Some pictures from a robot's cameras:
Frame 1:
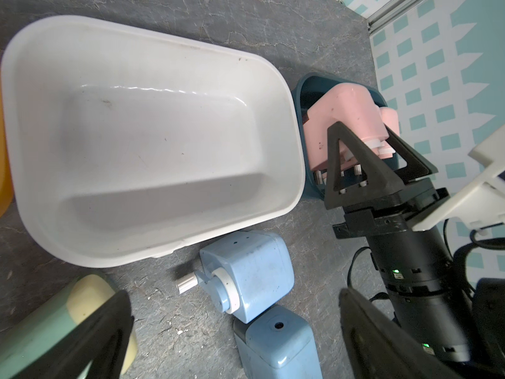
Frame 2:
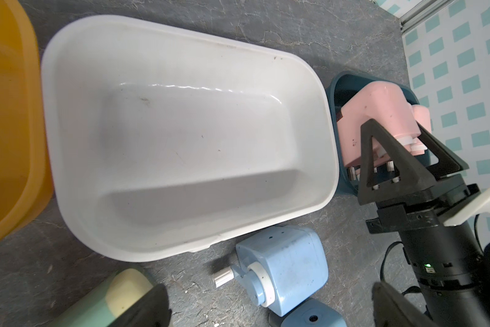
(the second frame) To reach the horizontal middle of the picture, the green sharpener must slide right.
